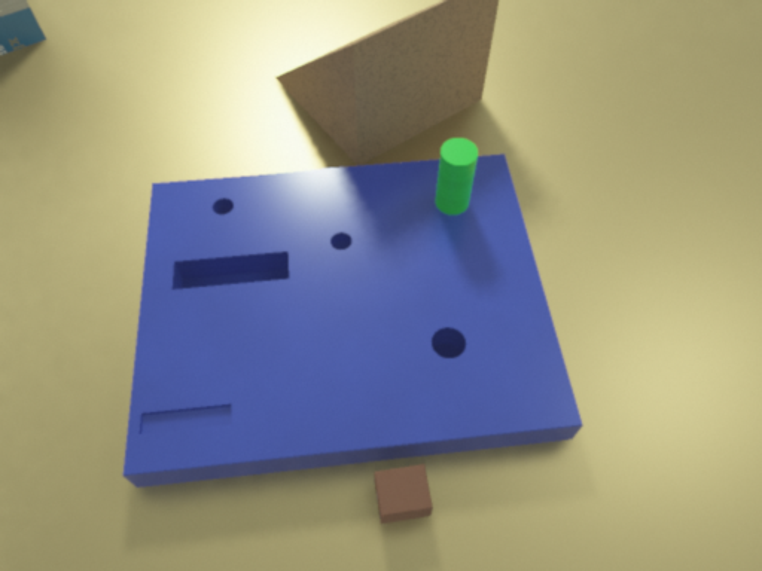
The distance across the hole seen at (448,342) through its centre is 0.02 m.
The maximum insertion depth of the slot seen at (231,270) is 0.02 m.
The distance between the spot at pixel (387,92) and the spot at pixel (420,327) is 0.15 m.
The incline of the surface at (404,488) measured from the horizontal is 0 deg.
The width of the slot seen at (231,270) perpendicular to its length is 0.02 m.
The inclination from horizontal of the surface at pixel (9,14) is 90 deg.
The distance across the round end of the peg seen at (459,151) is 0.02 m.
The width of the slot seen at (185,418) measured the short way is 0.01 m.
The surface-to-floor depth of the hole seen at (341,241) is 0.01 m.
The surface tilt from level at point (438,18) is 90 deg.
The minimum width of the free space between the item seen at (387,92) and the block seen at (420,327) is 0.02 m.
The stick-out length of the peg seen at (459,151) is 0.04 m.
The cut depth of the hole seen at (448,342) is 0.02 m.
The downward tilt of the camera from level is 58 deg.
